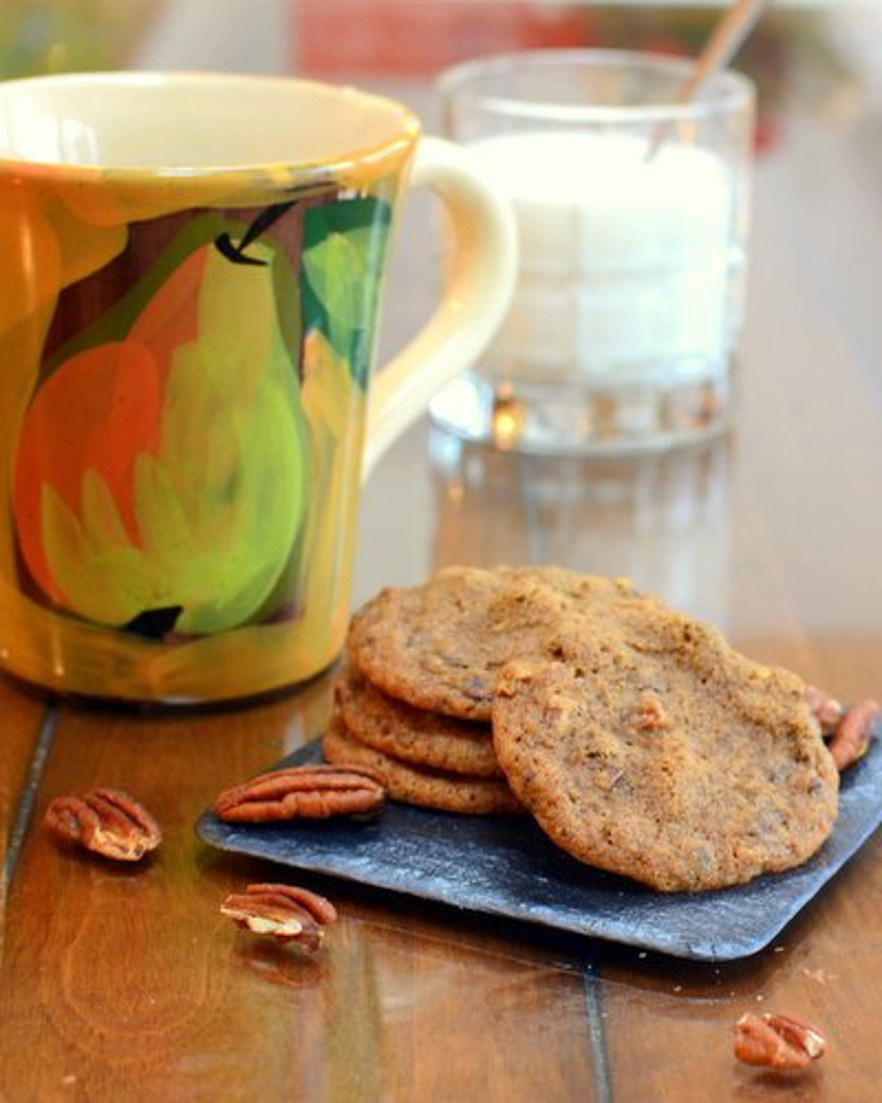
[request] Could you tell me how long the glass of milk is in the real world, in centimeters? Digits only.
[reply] 9.4
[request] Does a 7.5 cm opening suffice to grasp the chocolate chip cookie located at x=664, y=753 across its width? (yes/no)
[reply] Yes.
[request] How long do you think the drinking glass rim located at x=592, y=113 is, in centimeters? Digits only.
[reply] 7.6
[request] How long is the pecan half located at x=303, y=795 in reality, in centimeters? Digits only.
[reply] 2.9
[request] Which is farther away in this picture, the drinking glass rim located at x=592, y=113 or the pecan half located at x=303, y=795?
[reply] drinking glass rim
